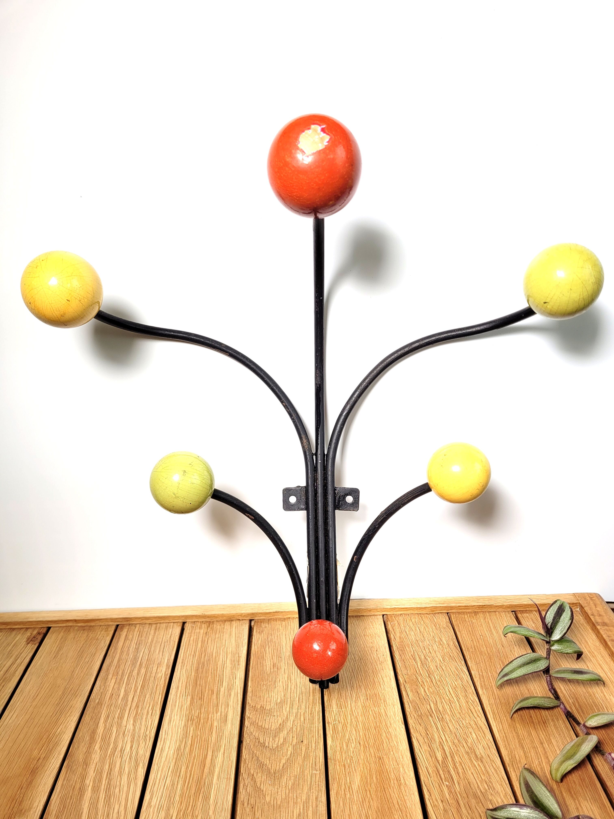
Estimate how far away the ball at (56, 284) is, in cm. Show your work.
Endpoints: (20, 289), (102, 289)
True size ≈ 6.4 cm
Size in the image = 102 - 20 = 82 px
Focal length ≈ 610 px
Depth = focal length × true size / size in the image = 610 × 6.4 / 82 = 47.6 cm
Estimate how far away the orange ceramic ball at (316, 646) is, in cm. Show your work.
Endpoints: (319, 619), (319, 680)
True size ≈ 4.9 cm
Size in the image = 680 - 619 = 61 px
Depth = focal length × true size / size in the image = 610 × 4.9 / 61 = 49.0 cm
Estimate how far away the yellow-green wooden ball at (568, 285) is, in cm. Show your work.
Endpoints: (523, 280), (604, 280)
True size ≈ 6.3 cm
Size in the image = 604 - 523 = 81 px
Depth = focal length × true size / size in the image = 610 × 6.3 / 81 = 47.4 cm
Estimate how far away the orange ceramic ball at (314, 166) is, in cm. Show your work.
Endpoints: (314, 113), (314, 217)
True size ≈ 7.2 cm
Size in the image = 217 - 113 = 104 px
Depth = focal length × true size / size in the image = 610 × 7.2 / 104 = 42.2 cm
